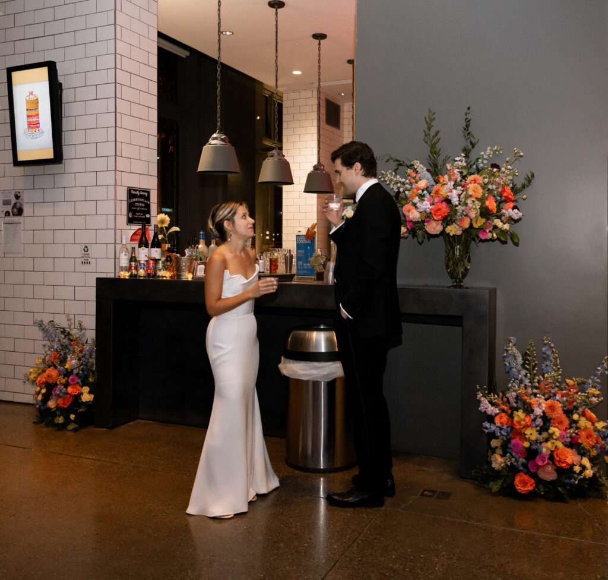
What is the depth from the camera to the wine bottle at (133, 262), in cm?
475.4
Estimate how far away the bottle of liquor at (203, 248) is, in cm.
487.5
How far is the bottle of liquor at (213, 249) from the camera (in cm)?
479.7
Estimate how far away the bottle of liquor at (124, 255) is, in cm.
474.0
